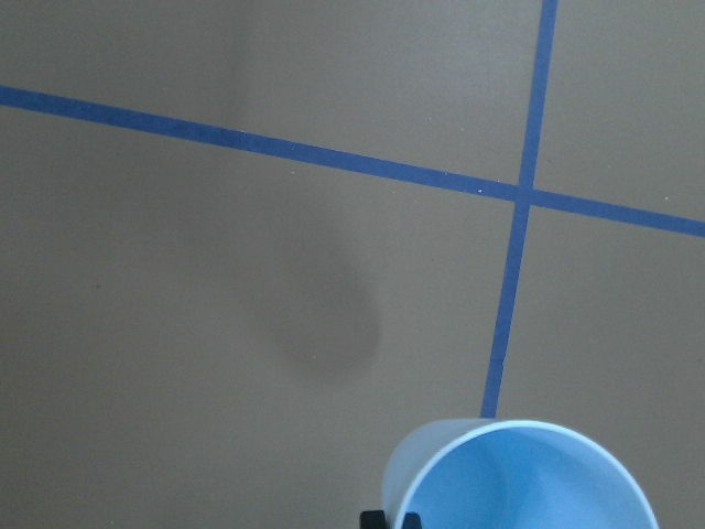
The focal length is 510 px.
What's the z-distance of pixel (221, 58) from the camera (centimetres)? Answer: Approx. 28.2cm.
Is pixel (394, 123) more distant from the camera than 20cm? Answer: Yes.
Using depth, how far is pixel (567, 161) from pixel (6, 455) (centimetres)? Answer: Approx. 36.3cm.
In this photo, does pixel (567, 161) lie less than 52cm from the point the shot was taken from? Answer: Yes.
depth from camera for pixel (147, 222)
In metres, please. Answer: Approx. 0.279m.
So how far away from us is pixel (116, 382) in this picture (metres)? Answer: Approx. 0.280m.
